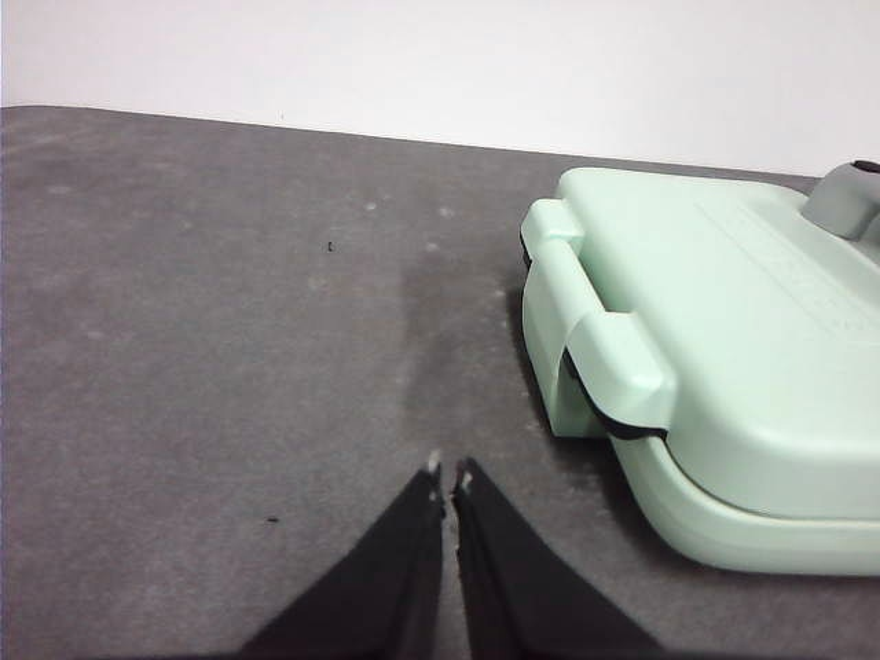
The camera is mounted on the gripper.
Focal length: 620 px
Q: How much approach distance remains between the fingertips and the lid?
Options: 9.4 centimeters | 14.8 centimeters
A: 14.8 centimeters
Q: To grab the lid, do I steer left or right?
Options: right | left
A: right
